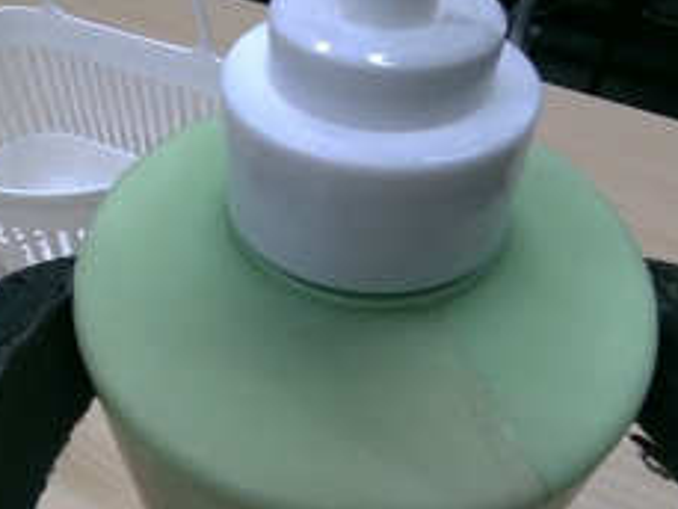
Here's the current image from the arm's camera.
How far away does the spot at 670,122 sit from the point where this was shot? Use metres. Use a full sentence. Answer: The estimated depth of the spot at 670,122 from the camera is 0.445 metres.
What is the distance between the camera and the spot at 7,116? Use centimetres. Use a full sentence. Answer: From the lens, the spot at 7,116 is about 32.9 centimetres away.
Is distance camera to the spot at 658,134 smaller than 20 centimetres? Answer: No.
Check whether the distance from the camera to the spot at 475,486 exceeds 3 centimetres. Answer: Yes.
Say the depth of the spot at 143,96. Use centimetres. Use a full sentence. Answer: The estimated depth of the spot at 143,96 from the camera is 31.5 centimetres.
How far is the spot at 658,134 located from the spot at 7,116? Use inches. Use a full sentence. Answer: Measured point to point, the spot at 658,134 and the spot at 7,116 are 15.7 inches apart.
